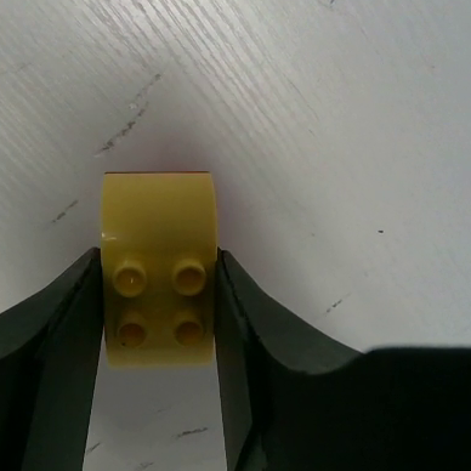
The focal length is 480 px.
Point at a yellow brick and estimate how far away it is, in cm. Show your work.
Location: (160, 243)
Edge pixels: (159, 172), (159, 364)
Size in pixels = 364 - 172 = 192 px
Physical size: about 5.4 cm
Distance from the camera = focal length * physical size / size in pixels = 480 * 5.4 / 192 = 13.5 cm
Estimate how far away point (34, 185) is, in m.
0.169
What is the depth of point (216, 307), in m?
0.126
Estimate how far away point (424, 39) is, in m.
0.162
